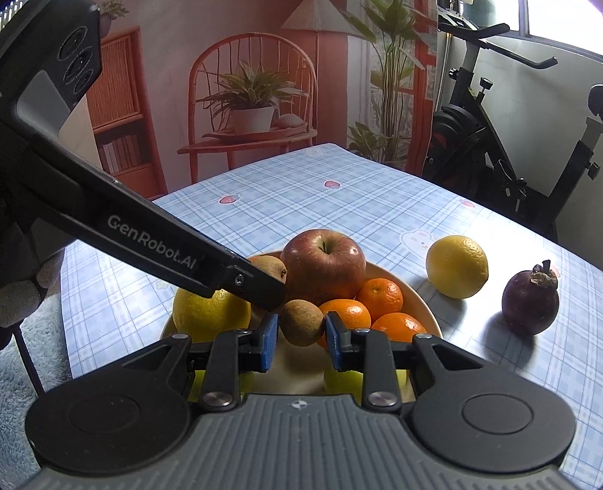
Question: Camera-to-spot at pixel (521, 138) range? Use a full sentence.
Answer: In camera coordinates, the spot at pixel (521, 138) has a depth of 873mm.

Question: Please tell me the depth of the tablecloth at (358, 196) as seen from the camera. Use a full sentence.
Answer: The range from the camera to the tablecloth at (358, 196) is 396mm.

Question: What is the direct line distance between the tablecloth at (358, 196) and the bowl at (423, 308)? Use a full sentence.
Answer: The segment joining the tablecloth at (358, 196) and the bowl at (423, 308) has a length of 238mm.

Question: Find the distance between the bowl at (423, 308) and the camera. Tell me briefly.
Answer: Measured from the camera, the bowl at (423, 308) is 190mm away.

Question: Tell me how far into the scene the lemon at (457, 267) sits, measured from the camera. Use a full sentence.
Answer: From the viewpoint of this photo, the lemon at (457, 267) is 206mm away.

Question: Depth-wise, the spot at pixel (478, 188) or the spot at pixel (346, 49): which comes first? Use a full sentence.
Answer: Comparing how far the spot at pixel (478, 188) and the spot at pixel (346, 49) are from the camera, the nearer is the spot at pixel (346, 49).

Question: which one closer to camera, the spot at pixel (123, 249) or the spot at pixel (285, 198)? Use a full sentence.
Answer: Of the spot at pixel (123, 249) and the spot at pixel (285, 198), the lower depth value goes to the spot at pixel (123, 249).

